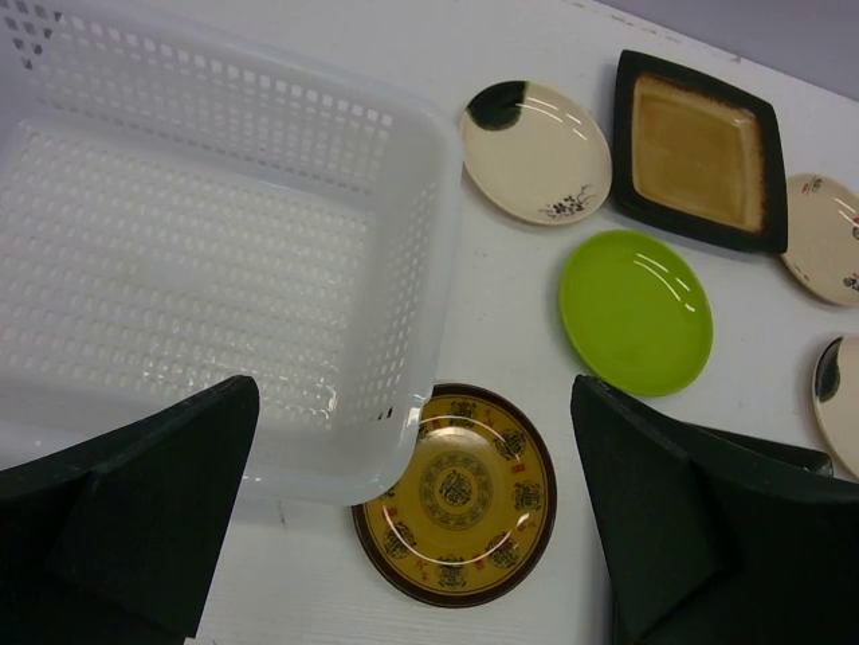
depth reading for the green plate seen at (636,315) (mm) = 458
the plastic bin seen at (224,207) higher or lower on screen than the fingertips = higher
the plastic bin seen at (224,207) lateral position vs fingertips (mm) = left by 151
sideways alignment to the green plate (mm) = right by 184
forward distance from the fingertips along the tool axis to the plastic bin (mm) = 238
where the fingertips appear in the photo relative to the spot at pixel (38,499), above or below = above
